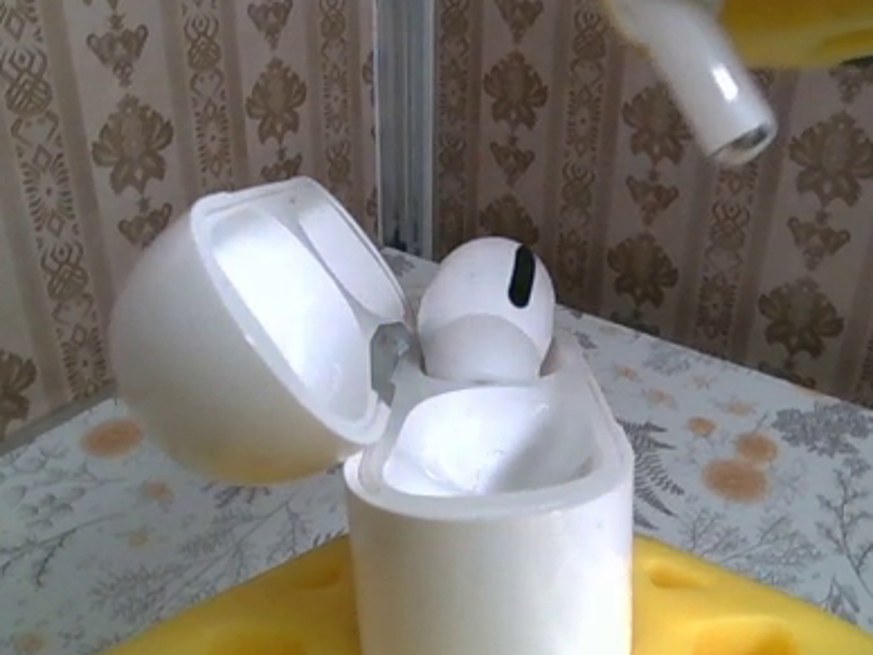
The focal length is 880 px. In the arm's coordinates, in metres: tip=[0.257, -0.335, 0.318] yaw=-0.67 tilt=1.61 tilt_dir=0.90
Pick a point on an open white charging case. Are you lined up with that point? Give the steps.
Open white charging case: at (482, 554)
Spot straight below the gripper: (494, 583)
Error right in the picture ≈ -0.001 m
Error up in the picture ≈ -0.028 m (as if seen from straight overhead; perspective puts the point's pixel above the landing spot)
Picture right, in the arm's axes = (cos(yaw), sin(yaw)) = (cos(-0.67), sin(-0.67)) = (0.784, -0.621)
Picture up, in the arm's axes = (-sin(yaw), cos(yaw)) = (0.621, 0.784)
Move = error right · picture right + error up · picture up = -0.001 · (0.784, -0.621) + (-0.028) · (0.621, 0.784) = (-0.018, -0.021) m
Goal = tip + move = (0.257, -0.335) + (-0.018, -0.021) = (0.239, -0.356) m
Distance to move = √((-0.018)² + (-0.021)²) = 0.028 m
Lined up (within 0.02 m)? 0.028 ≥ 0.02, so no
